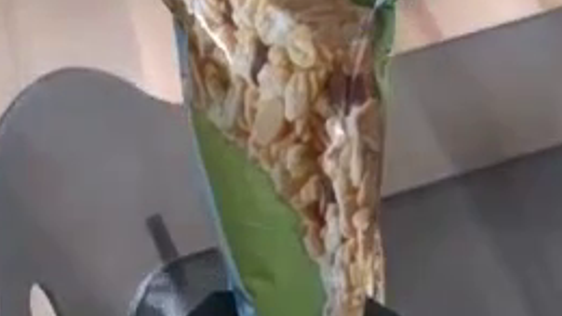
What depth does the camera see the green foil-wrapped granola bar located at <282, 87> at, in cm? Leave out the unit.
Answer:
8.1
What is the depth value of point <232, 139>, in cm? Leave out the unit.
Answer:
8.2
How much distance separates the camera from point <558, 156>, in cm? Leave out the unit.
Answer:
23.1
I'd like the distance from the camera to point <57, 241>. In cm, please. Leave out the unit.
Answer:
15.4
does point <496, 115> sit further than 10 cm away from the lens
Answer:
Yes.
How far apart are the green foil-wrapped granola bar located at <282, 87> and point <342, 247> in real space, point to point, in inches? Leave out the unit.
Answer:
0.8
